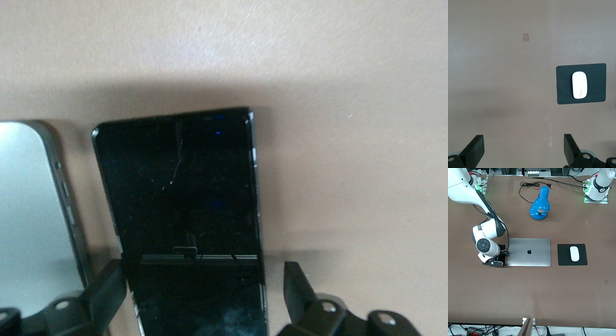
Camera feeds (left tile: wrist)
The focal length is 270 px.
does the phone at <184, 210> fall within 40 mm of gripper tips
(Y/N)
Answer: N.
